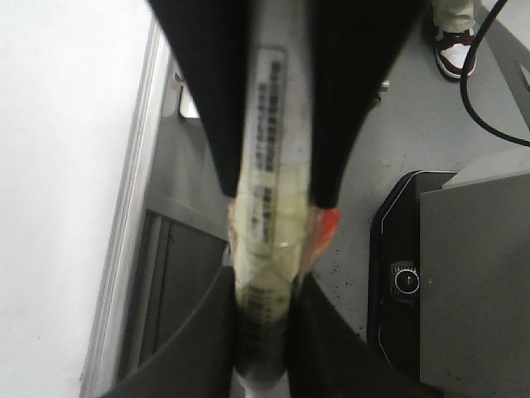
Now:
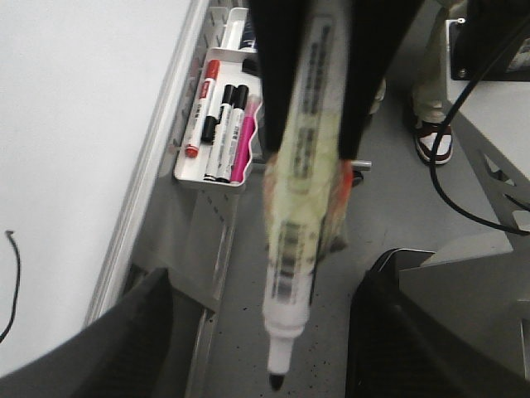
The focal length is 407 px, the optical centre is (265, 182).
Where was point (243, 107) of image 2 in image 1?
hidden
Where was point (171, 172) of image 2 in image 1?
[177, 110]
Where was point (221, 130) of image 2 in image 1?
hidden
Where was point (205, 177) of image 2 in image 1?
hidden
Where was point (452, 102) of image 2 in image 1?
[488, 8]
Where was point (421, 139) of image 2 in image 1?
[442, 52]
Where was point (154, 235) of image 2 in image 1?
[167, 178]
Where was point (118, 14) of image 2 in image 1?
out of view
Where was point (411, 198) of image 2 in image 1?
[432, 117]
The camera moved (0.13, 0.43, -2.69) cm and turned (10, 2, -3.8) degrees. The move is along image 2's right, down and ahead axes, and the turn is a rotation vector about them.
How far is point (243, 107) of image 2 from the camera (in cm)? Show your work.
In image 1: hidden, so can't triangulate
Depth by eye ≈ 53.0 cm
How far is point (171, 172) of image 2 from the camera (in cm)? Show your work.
In image 1: (177, 110)
Lens distortion: small
Corrected for the turn = (177, 110) rotated by (-10, -2, 3.8) degrees = (166, 175)
Parallax in x = 166 - 171 = -5 px, too small to triangulate
Depth by eye ≈ 47.5 cm
